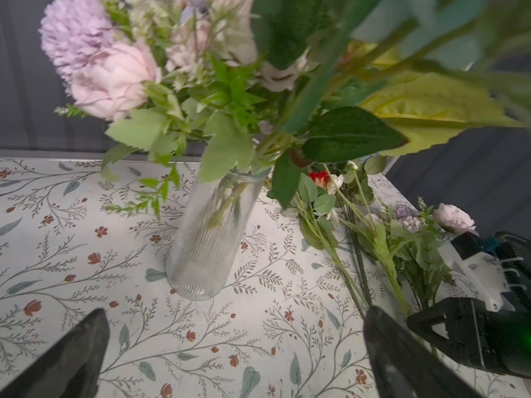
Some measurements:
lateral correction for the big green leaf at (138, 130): left
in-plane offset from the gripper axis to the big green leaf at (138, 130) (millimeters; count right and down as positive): -52, -44
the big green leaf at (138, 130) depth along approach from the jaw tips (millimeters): 77
